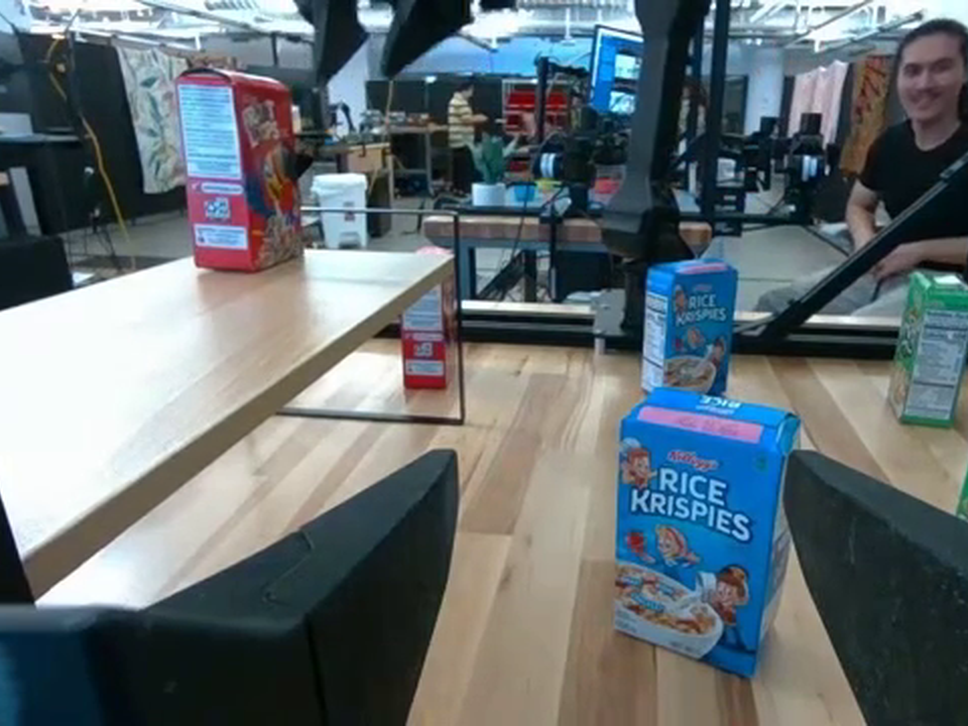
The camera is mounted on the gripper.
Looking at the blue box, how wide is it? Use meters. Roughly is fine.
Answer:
0.07 m.
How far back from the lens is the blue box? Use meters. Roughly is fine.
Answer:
0.29 m.
